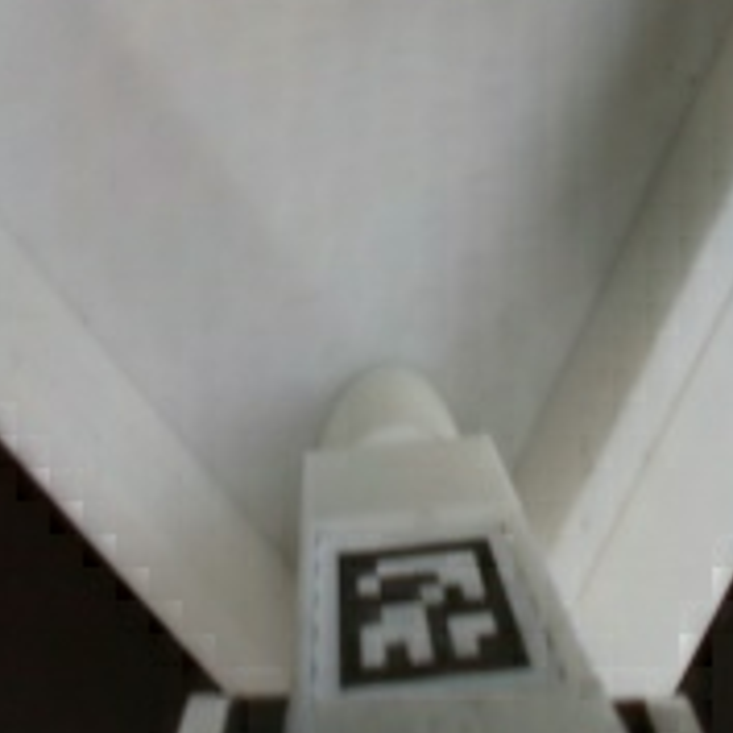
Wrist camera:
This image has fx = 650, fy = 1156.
For this image, determine the depth of point [726, 577]. Use mm. Answer in a sentence.
Seen from the camera, point [726, 577] lies at a depth of 113 mm.

Distance of point [109, 134] from camera < 60 mm? True or false?
False.

What depth would a depth sensor at the camera report for point [424, 432]? Use mm. Answer in a sentence.
Measured from the camera, point [424, 432] is 123 mm away.

